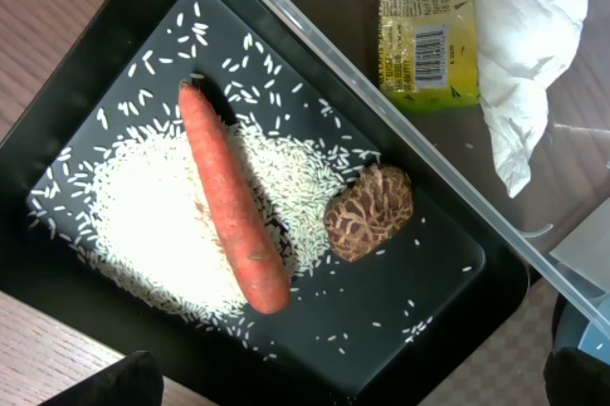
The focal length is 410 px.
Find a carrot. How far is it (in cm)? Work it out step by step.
Location: (255, 262)
Opposite edges: (180, 90), (277, 311)
Size in the image = √((277 - 180)² + (311 - 90)²) = 241 px
Real size ≈ 13.2 cm
Depth = focal length × real size / size in the image = 410 × 13.2 / 241 = 22.5 cm
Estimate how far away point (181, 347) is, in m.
0.259
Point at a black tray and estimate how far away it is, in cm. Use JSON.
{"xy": [328, 397], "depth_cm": 30.8}
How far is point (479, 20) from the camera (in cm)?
21.7
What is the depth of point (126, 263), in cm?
24.6
